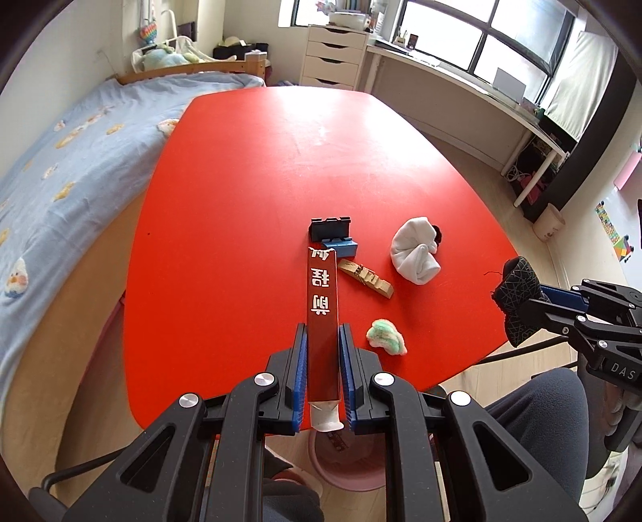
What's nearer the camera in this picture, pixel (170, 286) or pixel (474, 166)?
Pixel (170, 286)
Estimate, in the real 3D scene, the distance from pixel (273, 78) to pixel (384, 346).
2315 millimetres
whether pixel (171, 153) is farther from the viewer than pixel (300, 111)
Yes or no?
No
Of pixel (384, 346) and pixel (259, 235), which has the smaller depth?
Pixel (384, 346)
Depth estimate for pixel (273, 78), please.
1634 millimetres
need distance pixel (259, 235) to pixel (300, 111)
360 millimetres
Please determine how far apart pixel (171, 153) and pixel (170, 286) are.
258 millimetres
